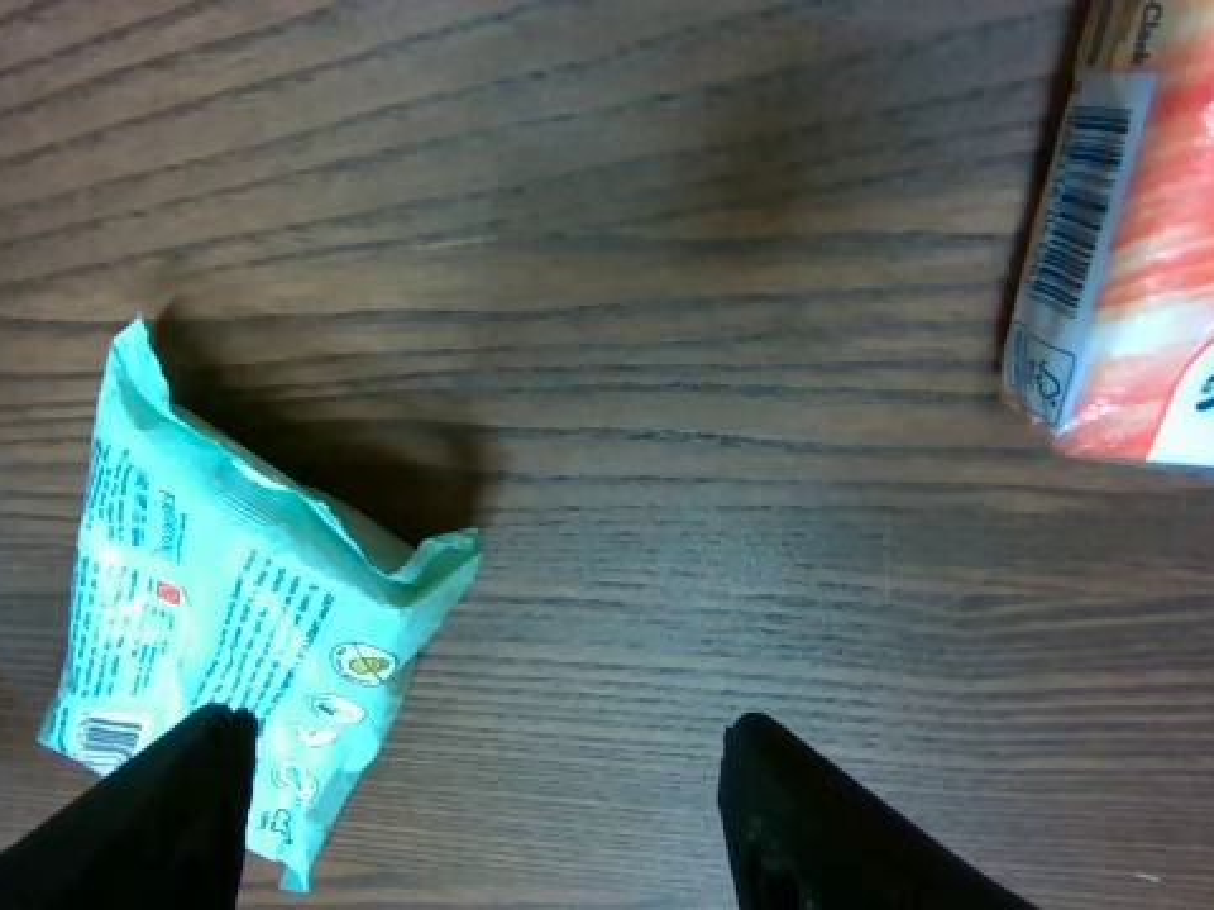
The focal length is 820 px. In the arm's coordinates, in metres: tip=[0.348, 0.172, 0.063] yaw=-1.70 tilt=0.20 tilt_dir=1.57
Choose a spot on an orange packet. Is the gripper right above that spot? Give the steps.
Orange packet: at (1182, 254)
Spot straight below the gripper: (566, 477)
Offset right in the picture ≈ 0.075 m
Offset up in the picture ≈ 0.051 m
Picture right, in the arm's axes = (cos(yaw), sin(yaw)) = (cos(-1.70), sin(-1.70)) = (-0.129, -0.992)
Picture up, in the arm's axes = (-sin(yaw), cos(yaw)) = (0.992, -0.129)
Move = offset right × picture right + offset up × picture up = 0.075 × (-0.129, -0.992) + 0.051 × (0.992, -0.129) = (0.041, -0.081) m
Target = tip + move = (0.348, 0.172) + (0.041, -0.081) = (0.389, 0.091) m
Distance to move = √(0.041² + (-0.081)²) = 0.091 m
Lined up (within 0.02 m)? 0.091 ≥ 0.02, so no
